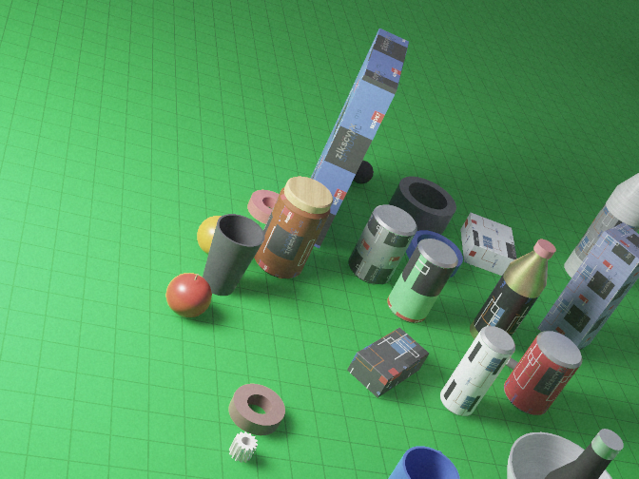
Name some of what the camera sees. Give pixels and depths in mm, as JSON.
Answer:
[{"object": "gear", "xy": [242, 447], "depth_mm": 1131}, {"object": "jar", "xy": [294, 227], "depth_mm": 1387}, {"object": "box", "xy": [387, 362], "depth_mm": 1329}]

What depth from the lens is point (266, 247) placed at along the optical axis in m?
1.42

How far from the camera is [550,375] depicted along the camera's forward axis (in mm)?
1369

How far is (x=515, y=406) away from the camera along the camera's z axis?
1.41m

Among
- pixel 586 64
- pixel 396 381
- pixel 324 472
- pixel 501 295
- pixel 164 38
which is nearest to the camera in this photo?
pixel 324 472

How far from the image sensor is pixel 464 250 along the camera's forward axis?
170.1 cm

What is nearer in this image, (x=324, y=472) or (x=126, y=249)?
(x=324, y=472)

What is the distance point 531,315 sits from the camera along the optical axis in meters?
1.63

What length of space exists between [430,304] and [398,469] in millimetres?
420

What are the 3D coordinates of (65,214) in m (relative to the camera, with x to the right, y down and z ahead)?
(-0.357, -0.035, 1.376)

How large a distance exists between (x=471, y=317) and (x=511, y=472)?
14.90 inches

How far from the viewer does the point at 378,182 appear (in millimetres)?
1785

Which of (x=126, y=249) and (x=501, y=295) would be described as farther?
(x=501, y=295)

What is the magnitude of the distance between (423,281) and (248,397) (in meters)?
0.36

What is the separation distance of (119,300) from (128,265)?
7.6 centimetres

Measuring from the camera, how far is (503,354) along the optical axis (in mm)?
1283

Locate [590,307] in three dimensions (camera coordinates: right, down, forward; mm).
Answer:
(433, 109, 1532)

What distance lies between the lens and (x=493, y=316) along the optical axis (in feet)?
4.86
